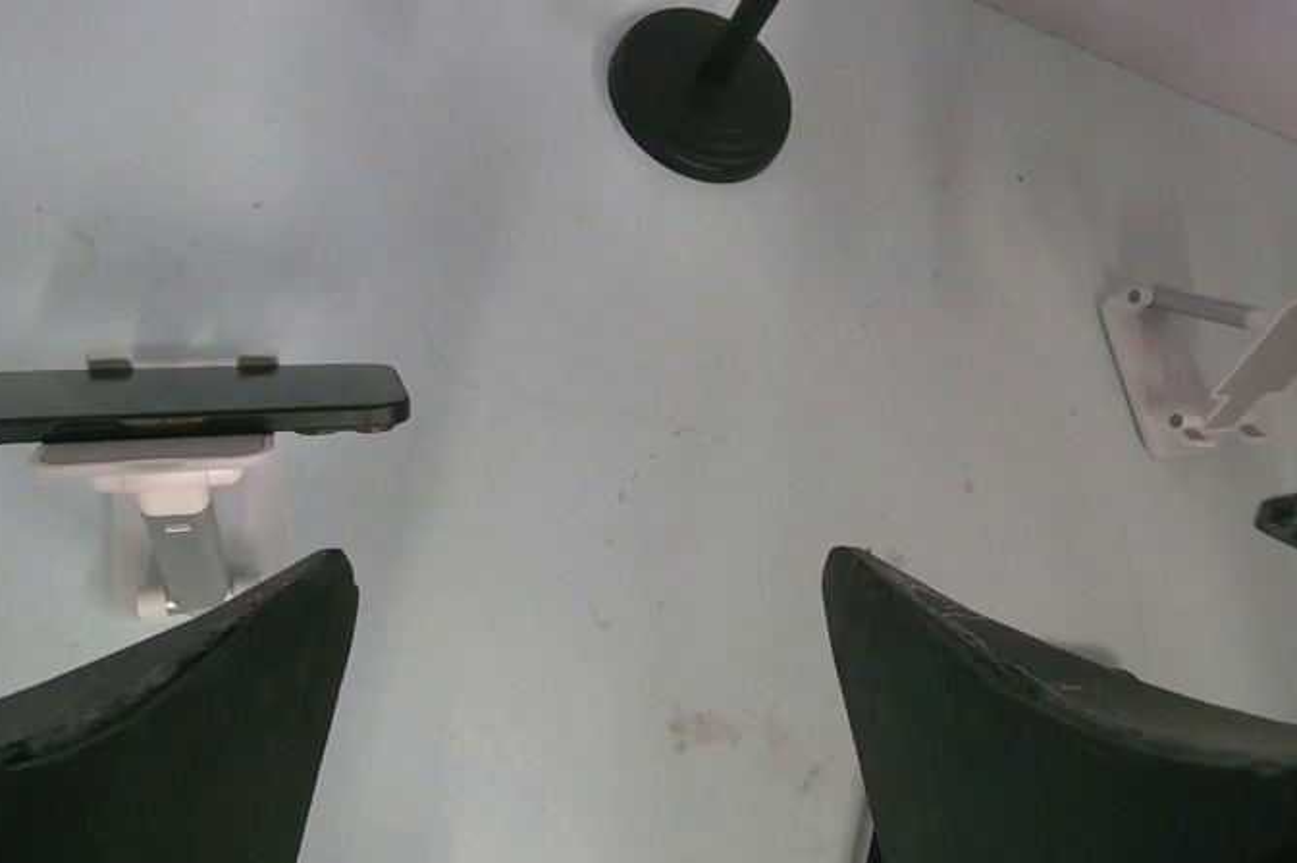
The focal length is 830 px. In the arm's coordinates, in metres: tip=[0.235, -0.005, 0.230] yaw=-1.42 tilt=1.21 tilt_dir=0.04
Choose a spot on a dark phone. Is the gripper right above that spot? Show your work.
Dark phone: at (62, 405)
Going straight down, the gripper lands at: (438, 659)
Gap right in the picture ~ -0.130 m
Gap up in the picture ~ 0.067 m
Picture right, in the arm's axes = (cos(yaw), sin(yaw)) = (cos(-1.42), sin(-1.42)) = (0.150, -0.989)
Picture up, in the arm's axes = (-sin(yaw), cos(yaw)) = (0.989, 0.150)
Move = gap right * picture right + gap up * picture up = -0.130 * (0.150, -0.989) + 0.067 * (0.989, 0.150) = (0.047, 0.139) m
New position = tip + move = (0.235, -0.005) + (0.047, 0.139) = (0.282, 0.134) m
Length of the move = sqrt(0.047**2 + 0.139**2) = 0.147 m
Lined up (within 0.02 m)? 0.147 >= 0.02, so no
